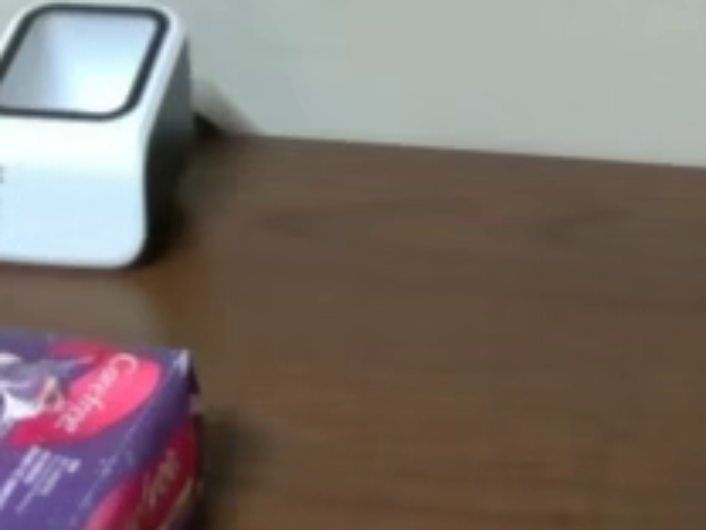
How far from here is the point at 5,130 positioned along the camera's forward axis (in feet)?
1.57

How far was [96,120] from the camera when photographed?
0.48 metres

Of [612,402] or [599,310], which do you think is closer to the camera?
[612,402]

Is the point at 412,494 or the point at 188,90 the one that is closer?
the point at 412,494

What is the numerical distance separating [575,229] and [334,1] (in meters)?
0.18

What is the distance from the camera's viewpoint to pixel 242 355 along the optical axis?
1.433 ft

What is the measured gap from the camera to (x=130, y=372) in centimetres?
32.7

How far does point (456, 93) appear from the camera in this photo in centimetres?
59.9

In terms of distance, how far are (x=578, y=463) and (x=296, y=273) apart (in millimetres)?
171

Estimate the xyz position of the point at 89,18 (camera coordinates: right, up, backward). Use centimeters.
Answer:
(-12.1, 11.4, -52.9)

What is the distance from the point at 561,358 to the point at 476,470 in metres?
0.08

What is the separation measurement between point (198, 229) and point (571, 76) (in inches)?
8.36

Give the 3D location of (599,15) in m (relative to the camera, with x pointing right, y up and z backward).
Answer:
(0.128, 0.128, -0.563)

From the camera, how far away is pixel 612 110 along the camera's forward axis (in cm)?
58.5

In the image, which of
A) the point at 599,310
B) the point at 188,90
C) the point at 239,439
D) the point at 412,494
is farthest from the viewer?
the point at 188,90

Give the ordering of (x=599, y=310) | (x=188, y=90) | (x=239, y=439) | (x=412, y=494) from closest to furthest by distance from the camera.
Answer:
(x=412, y=494)
(x=239, y=439)
(x=599, y=310)
(x=188, y=90)

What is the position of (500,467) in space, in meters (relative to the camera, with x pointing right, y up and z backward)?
(0.051, -0.069, -0.373)

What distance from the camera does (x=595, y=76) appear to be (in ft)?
1.90

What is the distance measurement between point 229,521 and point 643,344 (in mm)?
183

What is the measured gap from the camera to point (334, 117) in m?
0.62

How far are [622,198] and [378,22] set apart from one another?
15.9 centimetres

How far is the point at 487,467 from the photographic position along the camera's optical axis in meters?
0.37
